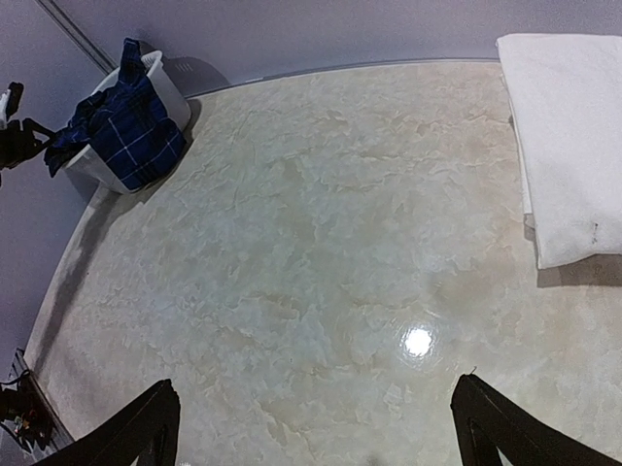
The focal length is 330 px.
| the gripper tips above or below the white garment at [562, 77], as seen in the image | Below |
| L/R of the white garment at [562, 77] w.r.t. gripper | Right |
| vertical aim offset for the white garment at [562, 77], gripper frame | Up 0.122m |
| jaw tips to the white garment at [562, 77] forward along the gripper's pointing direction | 0.186m |
